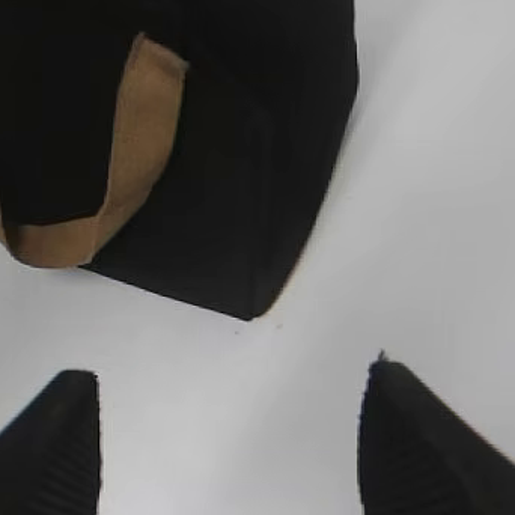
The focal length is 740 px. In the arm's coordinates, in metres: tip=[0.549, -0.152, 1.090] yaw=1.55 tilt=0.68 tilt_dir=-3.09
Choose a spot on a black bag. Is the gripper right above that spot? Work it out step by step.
Black bag: pixel (125, 107)
Where the gripper would land: (254, 453)
Offset right in the picture ≈ -0.047 m
Offset up in the picture ≈ 0.134 m
Picture right, in the arm's axes = (cos(yaw), sin(yaw)) = (cos(1.55), sin(1.55)) = (0.021, 1.000)
Picture up, in the arm's axes = (-sin(yaw), cos(yaw)) = (-1.000, 0.021)
Move = offset right * picture right + offset up * picture up = -0.047 * (0.021, 1.000) + 0.134 * (-1.000, 0.021) = (-0.135, -0.044) m
Goal = tip + move = (0.549, -0.152) + (-0.135, -0.044) = (0.414, -0.196) m
Distance to move = sqrt((-0.135)^2 + (-0.044)^2) = 0.142 m
Lined up (within 0.02 m)? 0.142 >= 0.02, so no
